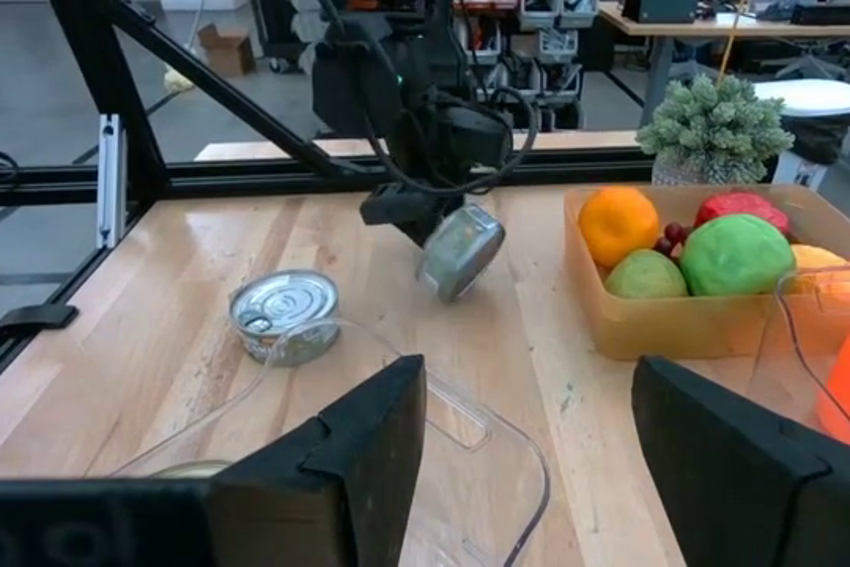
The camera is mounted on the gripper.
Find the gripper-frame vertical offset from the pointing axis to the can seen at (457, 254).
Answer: Down: 6.5 centimeters
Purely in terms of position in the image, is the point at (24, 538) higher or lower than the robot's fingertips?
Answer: Lower
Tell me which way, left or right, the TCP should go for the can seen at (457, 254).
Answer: Left
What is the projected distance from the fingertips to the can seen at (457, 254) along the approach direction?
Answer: 30.4 centimeters
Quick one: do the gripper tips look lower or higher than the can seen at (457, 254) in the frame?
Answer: Lower
